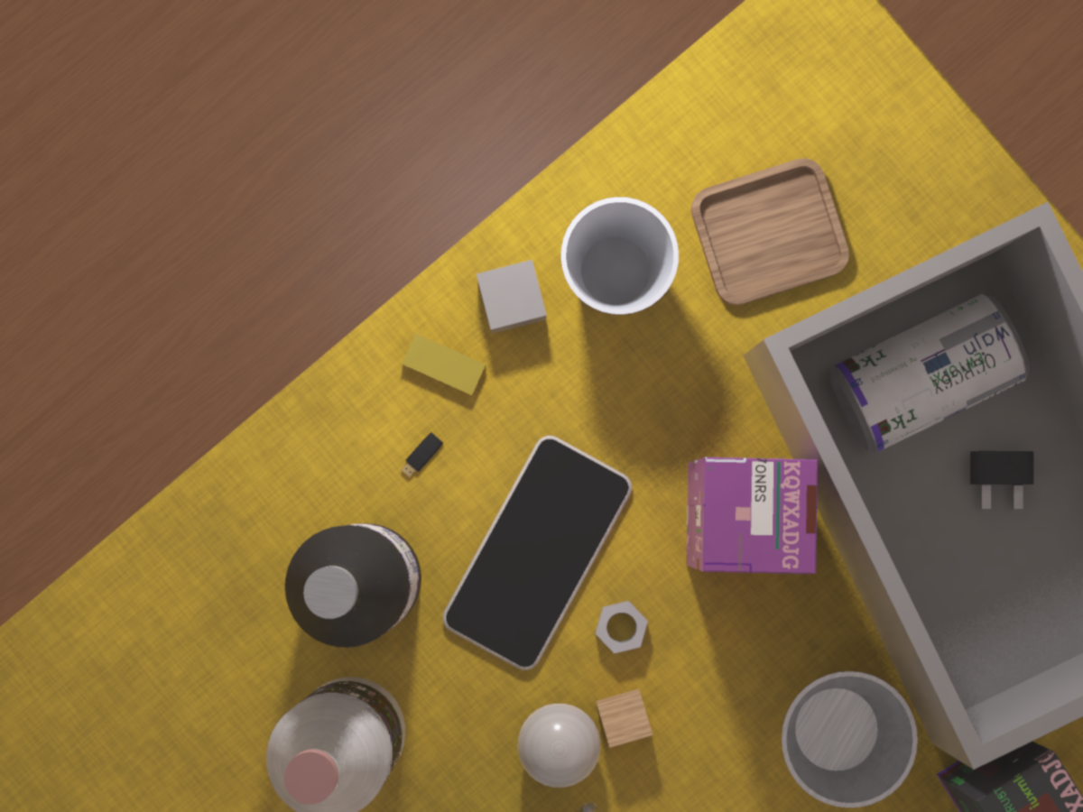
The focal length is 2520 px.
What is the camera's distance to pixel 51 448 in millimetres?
2657

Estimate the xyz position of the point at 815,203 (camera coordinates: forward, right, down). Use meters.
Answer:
(1.764, 0.191, -0.142)

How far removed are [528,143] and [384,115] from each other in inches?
6.09

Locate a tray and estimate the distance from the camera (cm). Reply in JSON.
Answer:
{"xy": [770, 232], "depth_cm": 176.3}

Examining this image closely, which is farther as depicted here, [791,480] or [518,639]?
[518,639]

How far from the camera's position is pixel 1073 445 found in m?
1.757

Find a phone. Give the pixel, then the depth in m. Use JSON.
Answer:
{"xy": [537, 552], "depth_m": 1.749}

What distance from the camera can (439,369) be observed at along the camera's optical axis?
175.1 centimetres

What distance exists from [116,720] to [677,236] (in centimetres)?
51.6

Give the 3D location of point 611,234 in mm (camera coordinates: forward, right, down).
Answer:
(1753, 49, -119)

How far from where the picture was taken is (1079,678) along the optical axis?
1.654m

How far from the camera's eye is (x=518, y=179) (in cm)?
266.8

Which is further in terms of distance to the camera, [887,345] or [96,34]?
[96,34]

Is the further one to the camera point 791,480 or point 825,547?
point 825,547

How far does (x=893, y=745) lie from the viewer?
171.1 centimetres

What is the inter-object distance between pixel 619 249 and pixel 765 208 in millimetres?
106

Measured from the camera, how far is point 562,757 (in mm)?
1696

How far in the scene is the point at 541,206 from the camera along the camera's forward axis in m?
1.767

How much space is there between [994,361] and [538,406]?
315 mm
